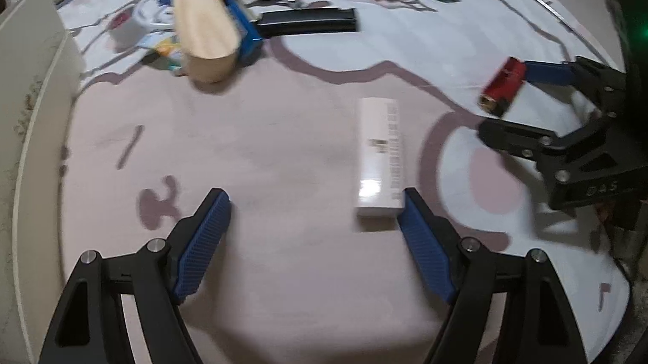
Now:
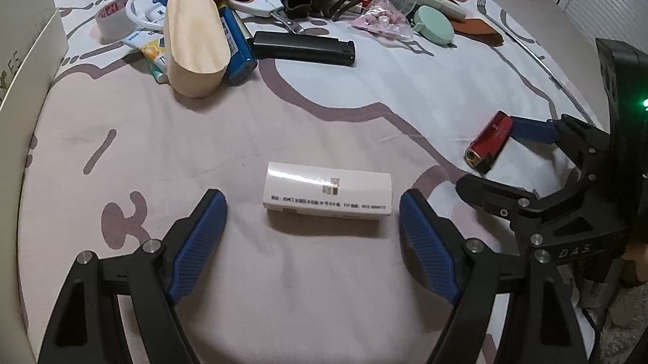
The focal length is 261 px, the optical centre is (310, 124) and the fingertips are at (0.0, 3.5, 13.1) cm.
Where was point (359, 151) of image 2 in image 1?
[371, 107]
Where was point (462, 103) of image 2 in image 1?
[470, 53]
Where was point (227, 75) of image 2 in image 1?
[240, 57]
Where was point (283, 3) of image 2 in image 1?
out of view
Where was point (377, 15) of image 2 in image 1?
out of view
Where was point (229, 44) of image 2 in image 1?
[237, 29]
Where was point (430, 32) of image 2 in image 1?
out of view
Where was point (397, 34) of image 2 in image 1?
out of view
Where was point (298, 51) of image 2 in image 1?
[303, 25]
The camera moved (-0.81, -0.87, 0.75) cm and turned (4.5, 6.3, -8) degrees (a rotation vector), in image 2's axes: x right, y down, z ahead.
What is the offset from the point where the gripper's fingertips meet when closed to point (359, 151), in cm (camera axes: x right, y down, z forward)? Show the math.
In image 1: (371, 107)
Lens distortion: small
Corrected for the turn = (371, 107) rotated by (-4.5, -6.3, 8) degrees = (342, 134)
Parallax in x = 342 - 359 = -17 px
Pixels from centre = 342 - 310 = 32 px
Depth = (focal length * move right - pixels from centre * move ahead) / parallax = (261 * (-0.81) - 32 * 0.75) / (-17) = (-211.41 - 24) / (-17) = -235.41 / (-17) = 13.8 cm
Right of the camera = (x - centre x) * depth / focal length = (359 - 310) * 13.8 / 261 = 2.6 cm
Down from the camera = (y - centre y) * depth / focal length = (151 - 124) * 13.8 / 261 = 1.4 cm
Offset = (right, down, depth) - fingertips = (2.6, 1.4, 13.8) - (0.0, 3.5, 13.1) = (2.6, -2.1, 0.7) cm
If I closed now, would that point be between the fingertips? maybe
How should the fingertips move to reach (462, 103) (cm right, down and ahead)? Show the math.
In image 1: (470, 53)
Lens distortion: too large to triangulate
Depth by eye ≈ 18.2 cm
Right of the camera ≈ 12.0 cm
Down from the camera ≈ -1.6 cm
Offset = (right, down, depth) - fingertips = (12.0, -1.6, 18.2) - (0.0, 3.5, 13.1) = (12.0, -5.1, 5.1) cm
If I closed now, would that point be between the fingertips? no
